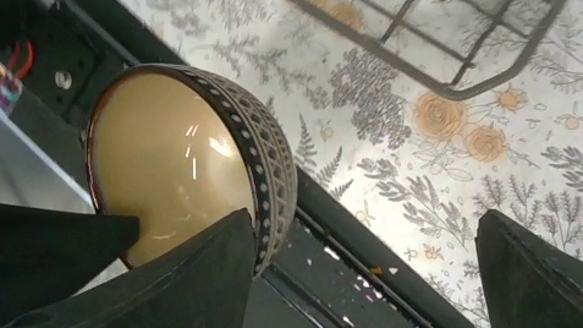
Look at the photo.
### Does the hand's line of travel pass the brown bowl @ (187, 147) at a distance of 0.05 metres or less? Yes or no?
no

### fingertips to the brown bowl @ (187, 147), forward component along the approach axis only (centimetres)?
8.1 centimetres

